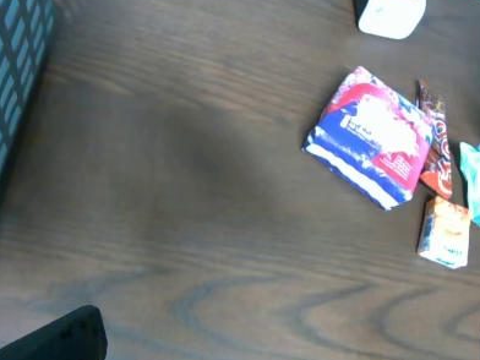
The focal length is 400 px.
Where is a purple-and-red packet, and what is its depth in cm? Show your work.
Location: (371, 134)
Edge pixels: (329, 105), (421, 172)
Size in the image = sqrt((421 - 329)**2 + (172 - 105)**2) = 114 px
Physical size ~ 13.7 cm
Distance from the camera = focal length * physical size / size in the image = 400 * 13.7 / 114 = 48.1 cm
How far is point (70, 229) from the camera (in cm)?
35.9
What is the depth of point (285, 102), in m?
0.490
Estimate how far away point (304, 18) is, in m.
0.548
